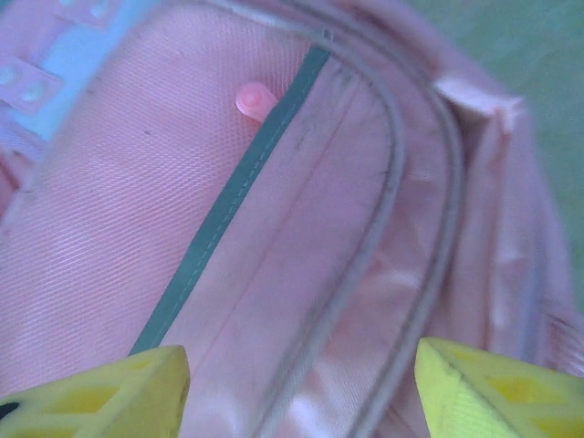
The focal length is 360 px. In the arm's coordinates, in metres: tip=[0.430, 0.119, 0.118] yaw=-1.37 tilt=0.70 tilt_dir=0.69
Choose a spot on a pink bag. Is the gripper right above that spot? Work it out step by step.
Pink bag: at (288, 189)
Where the gripper would land: (345, 333)
Gap right in the image ≈ -0.018 m
Gap up in the image ≈ 0.057 m
Image right, in the arm's axes = (cos(yaw), sin(yaw)) = (cos(-1.37), sin(-1.37)) = (0.199, -0.980)
Image up, in the arm's axes = (-sin(yaw), cos(yaw)) = (0.980, 0.199)
Move = gap right * image right + gap up * image up = -0.018 * (0.199, -0.980) + 0.057 * (0.980, 0.199) = (0.052, 0.029) m
New position = tip + move = (0.430, 0.119) + (0.052, 0.029) = (0.482, 0.148) m
Length of the move = sqrt(0.052^2 + 0.029^2) = 0.060 m
Lined up (within 0.02 m)? 0.060 >= 0.02, so no
